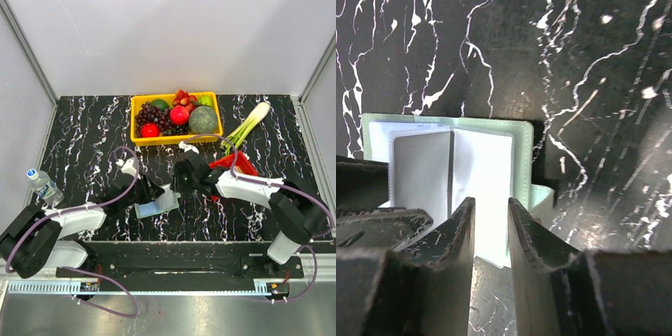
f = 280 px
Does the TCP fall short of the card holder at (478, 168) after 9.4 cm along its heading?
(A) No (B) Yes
(A)
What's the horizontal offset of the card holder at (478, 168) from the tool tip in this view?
1.0 cm left
